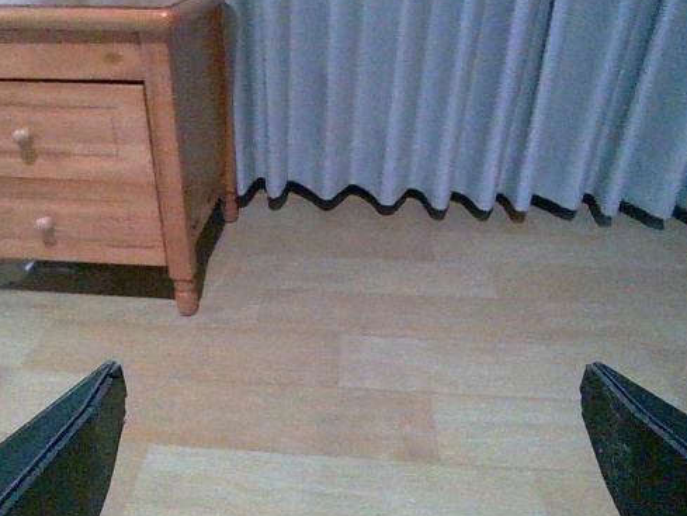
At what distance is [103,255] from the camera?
87.6 cm

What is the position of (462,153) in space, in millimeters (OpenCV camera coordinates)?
(259, -227, 1244)

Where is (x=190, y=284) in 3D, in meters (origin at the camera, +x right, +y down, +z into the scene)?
(-0.251, 0.044, 0.903)

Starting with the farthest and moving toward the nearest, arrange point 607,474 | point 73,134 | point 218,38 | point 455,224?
point 455,224 > point 218,38 > point 73,134 > point 607,474

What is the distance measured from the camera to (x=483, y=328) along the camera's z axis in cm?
98.2

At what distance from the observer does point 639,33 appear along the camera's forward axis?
1094mm

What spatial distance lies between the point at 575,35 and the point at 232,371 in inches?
35.12

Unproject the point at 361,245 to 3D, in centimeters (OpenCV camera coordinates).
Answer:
(3.7, -2.7, 121.2)

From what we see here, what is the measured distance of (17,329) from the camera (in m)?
0.909

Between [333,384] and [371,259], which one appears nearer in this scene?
[333,384]

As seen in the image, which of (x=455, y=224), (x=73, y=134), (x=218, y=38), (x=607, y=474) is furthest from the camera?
(x=455, y=224)

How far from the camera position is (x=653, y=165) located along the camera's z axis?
1.235 meters

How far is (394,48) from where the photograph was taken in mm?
1125

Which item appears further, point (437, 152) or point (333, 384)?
point (437, 152)

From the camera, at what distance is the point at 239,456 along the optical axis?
72.8 centimetres

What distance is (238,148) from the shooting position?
1.225 m

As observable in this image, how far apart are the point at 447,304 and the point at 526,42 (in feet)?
1.715

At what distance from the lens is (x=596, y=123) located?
1173mm

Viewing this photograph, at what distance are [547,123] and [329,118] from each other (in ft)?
1.483

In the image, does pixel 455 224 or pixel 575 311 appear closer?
pixel 575 311

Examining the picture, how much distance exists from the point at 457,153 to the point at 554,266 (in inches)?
12.30

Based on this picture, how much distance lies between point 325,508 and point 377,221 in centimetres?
74.5

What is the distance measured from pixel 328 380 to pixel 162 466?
0.271m
